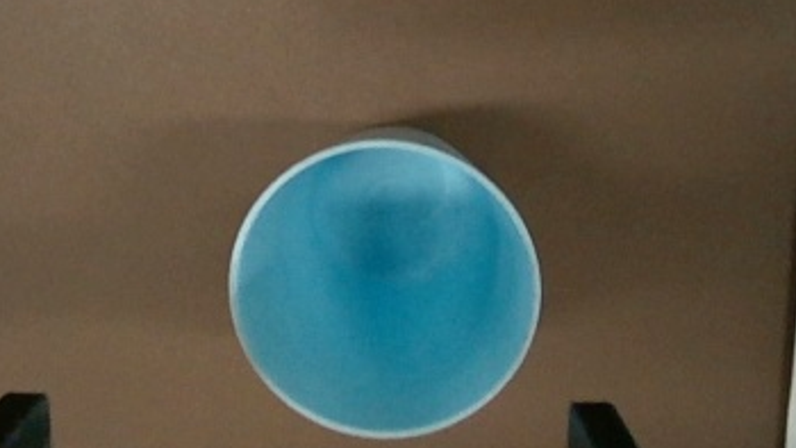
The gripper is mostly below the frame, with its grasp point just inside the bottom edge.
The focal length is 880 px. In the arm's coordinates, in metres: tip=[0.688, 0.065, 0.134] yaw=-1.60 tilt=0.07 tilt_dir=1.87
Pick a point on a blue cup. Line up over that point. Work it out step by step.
Blue cup: pixel (387, 271)
Where the gripper would land: (364, 249)
Gap right in the image ≈ 0.008 m
Gap up in the image ≈ -0.008 m
Image right, in the arm's axes = (cos(yaw), sin(yaw)) = (cos(-1.60), sin(-1.60)) = (-0.029, -1.000)
Image up, in the arm's axes = (-sin(yaw), cos(yaw)) = (1.000, -0.029)
Move = gap right · image right + gap up · image up = 0.008 · (-0.029, -1.000) + (-0.008) · (1.000, -0.029) = (-0.008, -0.008) m
Goal = tip + move = (0.688, 0.065) + (-0.008, -0.008) = (0.680, 0.057) m
Length of the move = √((-0.008)² + (-0.008)²) = 0.011 m
Lined up before moving (within 0.02 m)? 0.011 < 0.02, so yes
